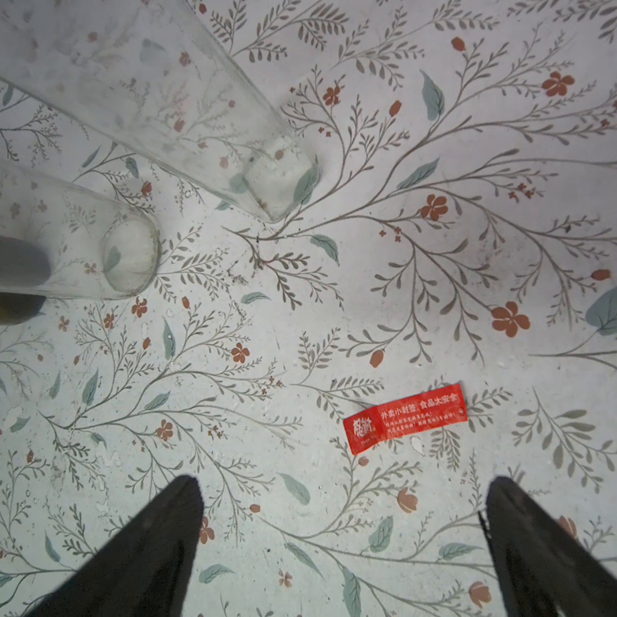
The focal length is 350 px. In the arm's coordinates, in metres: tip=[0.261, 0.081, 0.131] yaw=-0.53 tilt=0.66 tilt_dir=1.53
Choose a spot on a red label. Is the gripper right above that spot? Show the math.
Red label: at (431, 410)
Going straight down, the gripper lands at: (414, 414)
Offset right in the image ≈ 0.010 m
Offset up in the image ≈ 0.003 m
Image right, in the arm's axes = (cos(yaw), sin(yaw)) = (cos(-0.53), sin(-0.53)) = (0.863, -0.506)
Image up, in the arm's axes = (-sin(yaw), cos(yaw)) = (0.506, 0.863)
Move = offset right · image right + offset up · image up = 0.010 · (0.863, -0.506) + 0.003 · (0.506, 0.863) = (0.010, -0.002) m
New position = tip + move = (0.261, 0.081) + (0.010, -0.002) = (0.271, 0.079) m
Distance to move = √(0.010² + (-0.002)²) = 0.010 m
Lined up (within 0.02 m)? 0.010 < 0.02, so yes
